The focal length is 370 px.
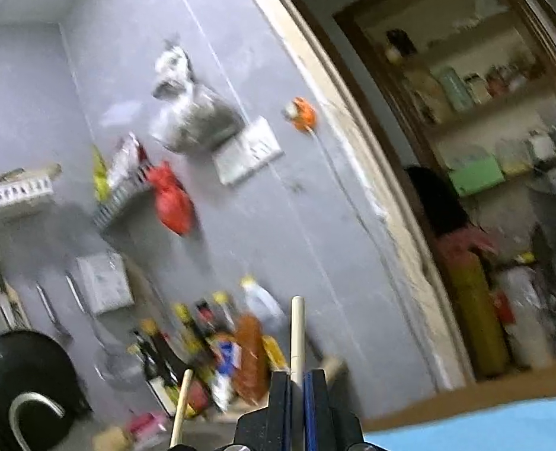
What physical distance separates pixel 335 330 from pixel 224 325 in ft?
1.013

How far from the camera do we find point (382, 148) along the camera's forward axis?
715mm

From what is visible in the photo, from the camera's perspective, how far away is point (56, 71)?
44.35 inches

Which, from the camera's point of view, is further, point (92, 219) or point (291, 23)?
point (92, 219)

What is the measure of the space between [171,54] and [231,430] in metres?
0.870

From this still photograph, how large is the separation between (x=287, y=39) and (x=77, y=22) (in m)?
0.995

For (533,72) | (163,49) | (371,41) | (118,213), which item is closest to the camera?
(163,49)

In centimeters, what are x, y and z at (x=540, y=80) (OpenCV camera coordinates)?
(129.2, -80.7, 139.1)

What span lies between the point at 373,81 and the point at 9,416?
2025 mm

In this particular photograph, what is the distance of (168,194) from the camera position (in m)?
0.888

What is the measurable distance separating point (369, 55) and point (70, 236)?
5.465ft

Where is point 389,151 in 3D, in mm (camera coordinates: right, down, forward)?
(232, -163, 738)

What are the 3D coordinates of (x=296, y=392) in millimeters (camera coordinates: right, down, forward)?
(6, 54, 109)

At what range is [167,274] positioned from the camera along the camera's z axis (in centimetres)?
105.9

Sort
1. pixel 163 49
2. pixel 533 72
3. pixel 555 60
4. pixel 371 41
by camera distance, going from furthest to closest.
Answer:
pixel 371 41 → pixel 533 72 → pixel 555 60 → pixel 163 49

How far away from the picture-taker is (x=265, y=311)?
76.9cm

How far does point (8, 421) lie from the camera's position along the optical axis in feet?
1.876

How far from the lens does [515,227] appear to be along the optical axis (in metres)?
1.598

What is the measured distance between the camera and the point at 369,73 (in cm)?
180.0

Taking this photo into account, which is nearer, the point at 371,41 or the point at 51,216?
the point at 51,216

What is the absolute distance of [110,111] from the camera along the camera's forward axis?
106.7 cm

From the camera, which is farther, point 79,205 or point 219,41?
point 79,205

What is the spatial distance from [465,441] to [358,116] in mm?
605
